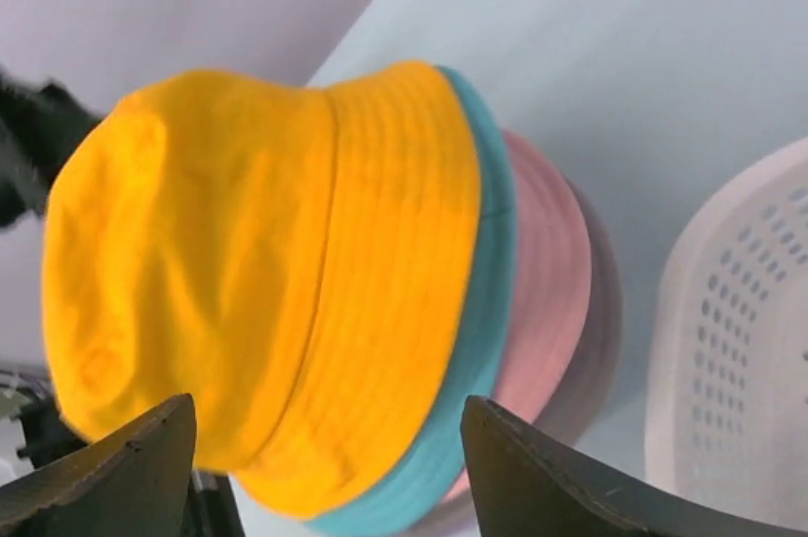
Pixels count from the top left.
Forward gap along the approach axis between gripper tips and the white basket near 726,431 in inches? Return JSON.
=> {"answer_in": 1.9}
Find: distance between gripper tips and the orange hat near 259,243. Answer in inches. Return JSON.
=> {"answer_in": 3.4}
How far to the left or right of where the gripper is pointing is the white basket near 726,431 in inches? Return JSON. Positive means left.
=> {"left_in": -7.0}
